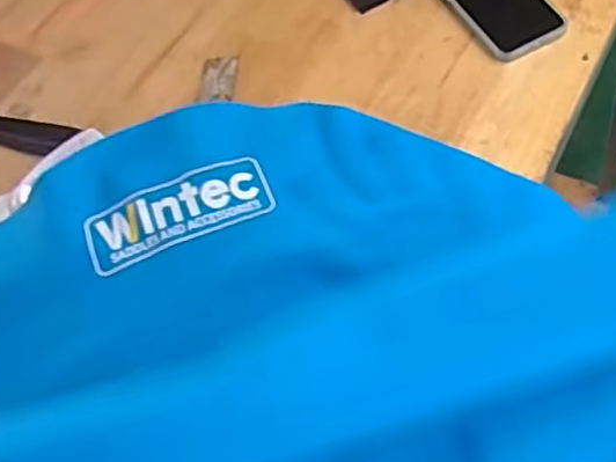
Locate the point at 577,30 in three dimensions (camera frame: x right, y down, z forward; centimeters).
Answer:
(24.0, -17.9, 59.7)

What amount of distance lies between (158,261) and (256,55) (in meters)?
0.256

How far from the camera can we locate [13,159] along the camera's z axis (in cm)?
66.0

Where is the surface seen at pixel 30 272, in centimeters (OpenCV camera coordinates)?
(-17.8, 2.7, 50.4)

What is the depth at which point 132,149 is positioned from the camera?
0.540 m

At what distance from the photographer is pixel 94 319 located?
481mm

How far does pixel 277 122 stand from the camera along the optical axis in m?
0.530

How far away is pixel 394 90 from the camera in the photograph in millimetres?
612

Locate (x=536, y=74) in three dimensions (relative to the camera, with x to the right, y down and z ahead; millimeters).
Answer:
(197, -135, 584)

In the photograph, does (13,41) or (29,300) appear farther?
(13,41)

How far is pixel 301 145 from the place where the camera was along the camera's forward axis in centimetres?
51.7

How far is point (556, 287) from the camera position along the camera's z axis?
0.413m

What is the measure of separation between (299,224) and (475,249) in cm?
12.2

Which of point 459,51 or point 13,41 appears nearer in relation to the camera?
point 459,51

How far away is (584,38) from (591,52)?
1.7cm

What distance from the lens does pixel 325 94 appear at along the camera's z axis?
62.4 centimetres

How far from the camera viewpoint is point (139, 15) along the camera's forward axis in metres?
0.727

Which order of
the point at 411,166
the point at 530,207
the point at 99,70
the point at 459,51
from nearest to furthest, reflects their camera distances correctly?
1. the point at 530,207
2. the point at 411,166
3. the point at 459,51
4. the point at 99,70

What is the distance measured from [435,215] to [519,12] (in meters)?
0.261

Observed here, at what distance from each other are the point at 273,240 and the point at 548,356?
198 mm

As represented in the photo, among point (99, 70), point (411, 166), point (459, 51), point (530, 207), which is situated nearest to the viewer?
point (530, 207)

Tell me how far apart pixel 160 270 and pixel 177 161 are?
0.084 m
